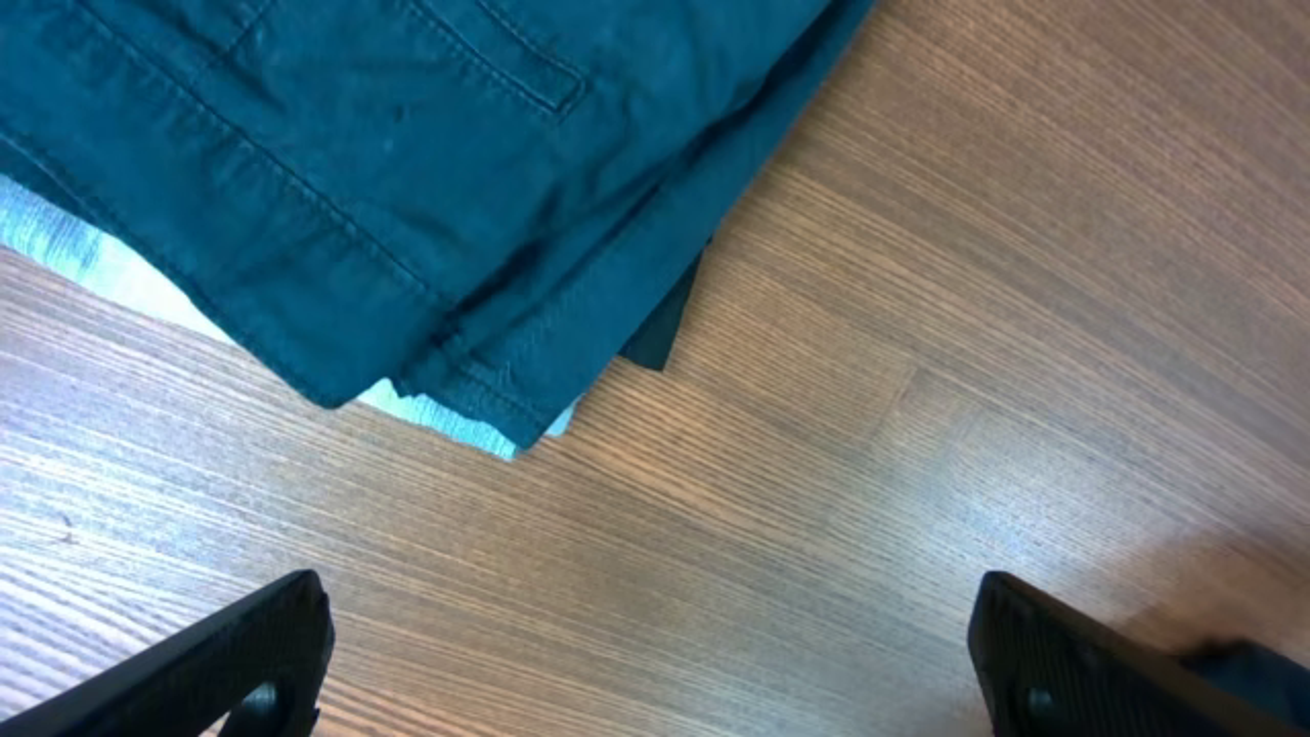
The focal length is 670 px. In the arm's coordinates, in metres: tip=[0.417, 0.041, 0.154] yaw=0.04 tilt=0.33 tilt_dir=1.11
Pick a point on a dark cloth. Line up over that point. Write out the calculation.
Dark cloth: pixel (424, 181)
Going straight down, the gripper lands at: (584, 388)
Offset right in the image ~ -0.043 m
Offset up in the image ~ 0.067 m
Image right, in the arm's axes = (cos(yaw), sin(yaw)) = (cos(0.04), sin(0.04)) = (0.999, 0.040)
Image up, in the arm's axes = (-sin(yaw), cos(yaw)) = (-0.040, 0.999)
Move = offset right * image right + offset up * image up = -0.043 * (0.999, 0.040) + 0.067 * (-0.040, 0.999) = (-0.046, 0.065) m
Target = tip + move = (0.417, 0.041) + (-0.046, 0.065) = (0.371, 0.106) m
Length of the move = sqrt((-0.046)**2 + 0.065**2) = 0.080 m
Lined up to begin with (within 0.02 m)? 0.080 >= 0.02, so no
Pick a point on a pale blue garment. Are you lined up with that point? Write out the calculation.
Pale blue garment: pixel (78, 252)
Going straight down, the gripper lands at: (584, 388)
Offset right in the image ~ -0.157 m
Offset up in the image ~ 0.049 m
Image right, in the arm's axes = (cos(yaw), sin(yaw)) = (cos(0.04), sin(0.04)) = (0.999, 0.040)
Image up, in the arm's axes = (-sin(yaw), cos(yaw)) = (-0.040, 0.999)
Move = offset right * image right + offset up * image up = -0.157 * (0.999, 0.040) + 0.049 * (-0.040, 0.999) = (-0.159, 0.043) m
Target = tip + move = (0.417, 0.041) + (-0.159, 0.043) = (0.258, 0.084) m
Length of the move = sqrt((-0.159)**2 + 0.043**2) = 0.165 m
Lined up (within 0.02 m)? 0.165 >= 0.02, so no
